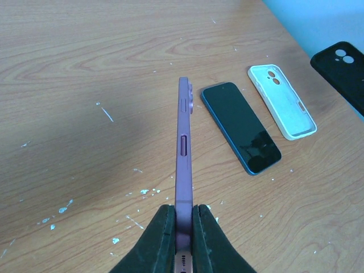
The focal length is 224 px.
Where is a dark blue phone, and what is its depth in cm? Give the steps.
Pixel: (242, 128)
Opposite edges: (214, 85), (266, 167)
Size in the image = √((266 − 214)² + (167 − 85)²) = 97 px
Actual size ≈ 14.7 cm
Depth = focal length × actual size / size in the image = 224 × 14.7 / 97 = 33.9 cm
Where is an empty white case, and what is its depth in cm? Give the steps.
Pixel: (281, 101)
Opposite edges: (261, 65), (303, 137)
Size in the image = √((303 − 261)² + (137 − 65)²) = 83 px
Actual size ≈ 15.5 cm
Depth = focal length × actual size / size in the image = 224 × 15.5 / 83 = 41.8 cm
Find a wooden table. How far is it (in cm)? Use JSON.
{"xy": [85, 68], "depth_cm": 29.6}
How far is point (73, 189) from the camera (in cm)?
22.6
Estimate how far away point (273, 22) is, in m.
0.54
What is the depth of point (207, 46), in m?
0.41
